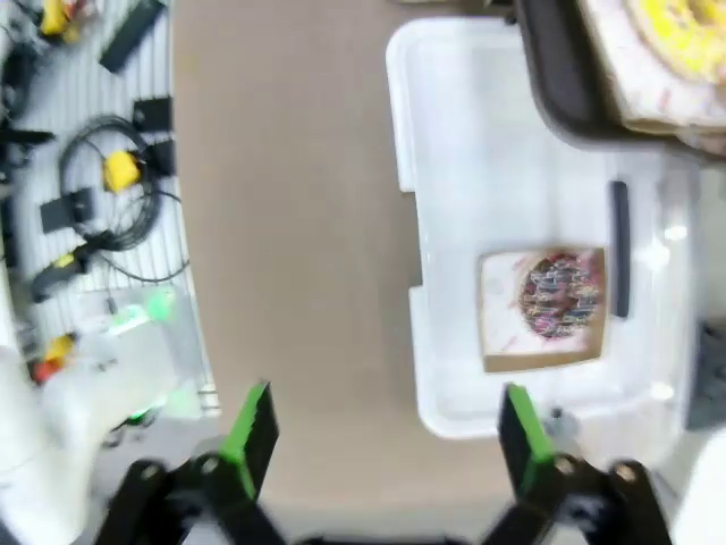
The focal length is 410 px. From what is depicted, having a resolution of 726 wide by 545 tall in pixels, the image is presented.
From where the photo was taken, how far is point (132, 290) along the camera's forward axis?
0.619m

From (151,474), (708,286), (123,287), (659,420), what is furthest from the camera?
(123,287)

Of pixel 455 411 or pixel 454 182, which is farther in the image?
pixel 455 411

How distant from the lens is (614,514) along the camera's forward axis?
0.233 feet

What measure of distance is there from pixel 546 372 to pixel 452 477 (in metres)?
0.183

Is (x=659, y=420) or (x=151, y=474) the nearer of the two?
(x=151, y=474)

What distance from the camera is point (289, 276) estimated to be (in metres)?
0.449

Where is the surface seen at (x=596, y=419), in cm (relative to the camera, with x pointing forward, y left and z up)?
(42.8, -28.4, -16.8)

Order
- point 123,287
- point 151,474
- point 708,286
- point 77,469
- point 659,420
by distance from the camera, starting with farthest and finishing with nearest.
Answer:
point 123,287 → point 659,420 → point 708,286 → point 77,469 → point 151,474

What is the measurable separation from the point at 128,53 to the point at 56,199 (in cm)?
29.3

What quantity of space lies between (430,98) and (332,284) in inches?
8.79

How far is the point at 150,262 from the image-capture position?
617mm

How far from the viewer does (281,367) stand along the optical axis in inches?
18.51

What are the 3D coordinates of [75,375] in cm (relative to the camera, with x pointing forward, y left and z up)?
(43.2, 37.4, -12.1)

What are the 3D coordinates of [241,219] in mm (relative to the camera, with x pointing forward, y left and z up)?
(442, 137, 69)

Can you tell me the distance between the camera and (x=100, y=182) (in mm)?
594

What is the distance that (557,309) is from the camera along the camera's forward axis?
386 mm

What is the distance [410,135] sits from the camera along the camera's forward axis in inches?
15.13

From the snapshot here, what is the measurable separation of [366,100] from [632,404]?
47.2cm

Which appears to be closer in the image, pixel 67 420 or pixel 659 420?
pixel 67 420

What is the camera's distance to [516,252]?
40.6cm

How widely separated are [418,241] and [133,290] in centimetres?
48.7

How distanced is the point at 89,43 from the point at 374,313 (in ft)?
2.351
